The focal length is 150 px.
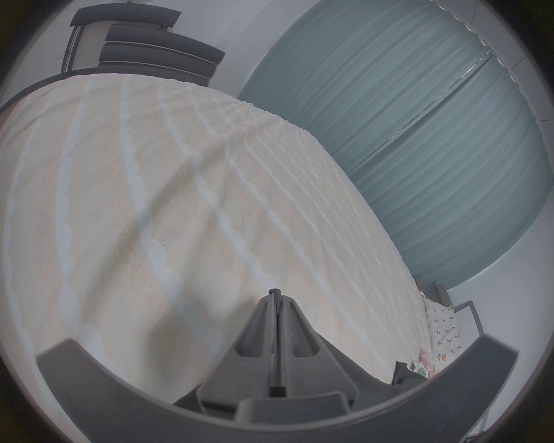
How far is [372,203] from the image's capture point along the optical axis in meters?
1.262

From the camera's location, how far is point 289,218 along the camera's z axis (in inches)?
9.40

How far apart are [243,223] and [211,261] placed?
0.203 feet

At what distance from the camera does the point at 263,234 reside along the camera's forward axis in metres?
0.186

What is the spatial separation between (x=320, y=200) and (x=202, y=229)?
29.6 cm

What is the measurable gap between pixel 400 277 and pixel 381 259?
0.894ft

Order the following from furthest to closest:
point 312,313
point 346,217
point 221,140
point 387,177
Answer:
point 387,177 → point 346,217 → point 221,140 → point 312,313

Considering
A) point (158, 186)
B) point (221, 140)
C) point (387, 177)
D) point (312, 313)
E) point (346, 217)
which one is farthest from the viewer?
point (387, 177)

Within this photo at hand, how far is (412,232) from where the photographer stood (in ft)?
3.659

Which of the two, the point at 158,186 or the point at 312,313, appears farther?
the point at 312,313

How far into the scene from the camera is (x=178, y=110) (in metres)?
0.211

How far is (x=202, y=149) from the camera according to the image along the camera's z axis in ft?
0.583

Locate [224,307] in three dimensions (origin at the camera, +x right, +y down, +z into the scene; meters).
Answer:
(-0.044, 0.072, 0.113)

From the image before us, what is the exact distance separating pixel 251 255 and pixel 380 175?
4.793 ft

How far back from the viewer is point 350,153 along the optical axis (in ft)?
4.095

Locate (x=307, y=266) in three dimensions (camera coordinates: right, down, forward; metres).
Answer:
(0.044, 0.063, 0.206)

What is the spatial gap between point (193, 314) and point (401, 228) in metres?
1.647

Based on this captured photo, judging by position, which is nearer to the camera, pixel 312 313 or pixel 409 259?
pixel 312 313

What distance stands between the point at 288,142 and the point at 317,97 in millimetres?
1297

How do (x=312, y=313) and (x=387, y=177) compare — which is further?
(x=387, y=177)

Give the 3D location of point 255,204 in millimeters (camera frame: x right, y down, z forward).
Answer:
(-30, -24, 207)

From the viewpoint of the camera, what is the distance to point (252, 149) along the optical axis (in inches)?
11.76

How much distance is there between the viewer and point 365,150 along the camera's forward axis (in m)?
1.168
